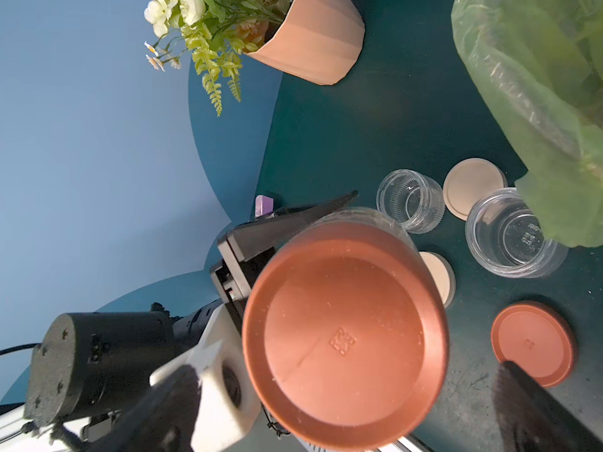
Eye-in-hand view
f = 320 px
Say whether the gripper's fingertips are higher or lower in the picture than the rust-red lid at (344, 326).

Lower.

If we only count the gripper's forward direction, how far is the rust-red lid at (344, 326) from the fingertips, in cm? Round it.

2 cm.

